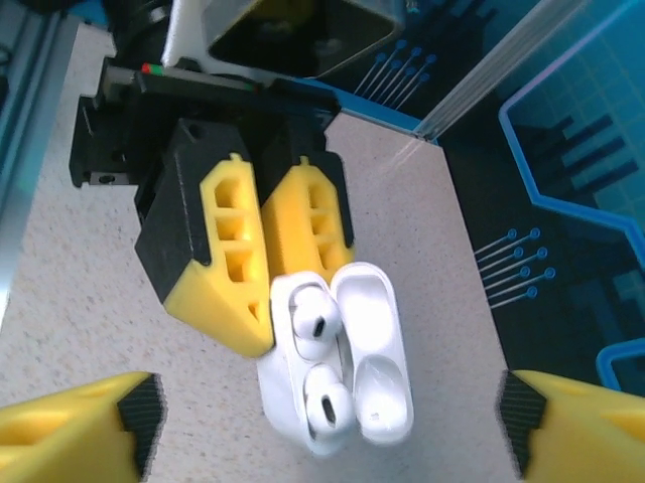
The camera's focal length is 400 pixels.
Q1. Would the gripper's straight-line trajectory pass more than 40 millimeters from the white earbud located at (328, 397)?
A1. no

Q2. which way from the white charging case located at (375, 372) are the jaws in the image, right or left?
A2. left

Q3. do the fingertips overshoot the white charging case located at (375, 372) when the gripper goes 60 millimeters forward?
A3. yes

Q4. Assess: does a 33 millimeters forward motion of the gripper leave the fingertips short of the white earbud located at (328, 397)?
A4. no

